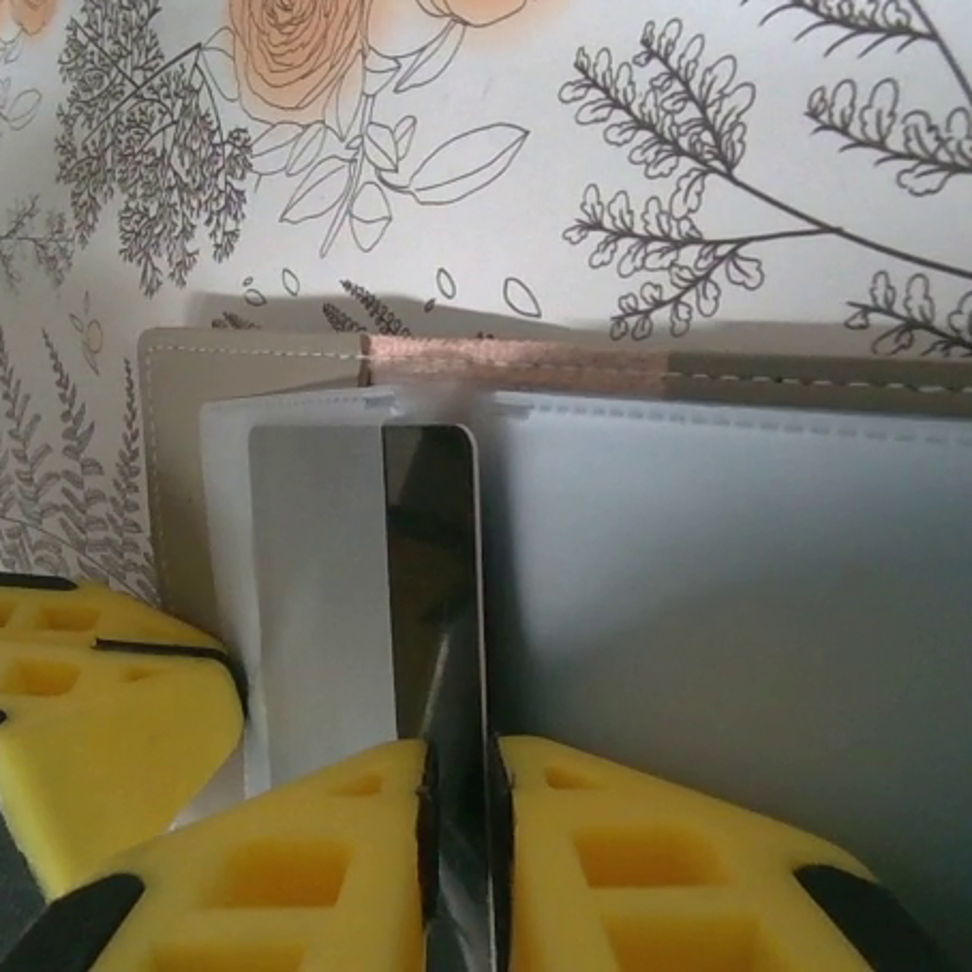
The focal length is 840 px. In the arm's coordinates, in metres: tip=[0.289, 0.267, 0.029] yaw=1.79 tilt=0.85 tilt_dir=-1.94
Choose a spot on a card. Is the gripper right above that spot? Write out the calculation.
Card: at (431, 566)
Spot straight below the gripper: (529, 748)
Error right in the picture ≈ -0.011 m
Error up in the picture ≈ 0.022 m
Picture right, in the arm's axes = (cos(yaw), sin(yaw)) = (cos(1.79), sin(1.79)) = (-0.217, 0.976)
Picture up, in the arm's axes = (-sin(yaw), cos(yaw)) = (-0.976, -0.217)
Move = error right · picture right + error up · picture up = -0.011 · (-0.217, 0.976) + 0.022 · (-0.976, -0.217) = (-0.019, -0.016) m
Goal = tip + move = (0.289, 0.267) + (-0.019, -0.016) = (0.270, 0.251) m
Length of the move = √((-0.019)² + (-0.016)²) = 0.025 m
Lined up (within 0.02 m)? 0.025 ≥ 0.02, so no
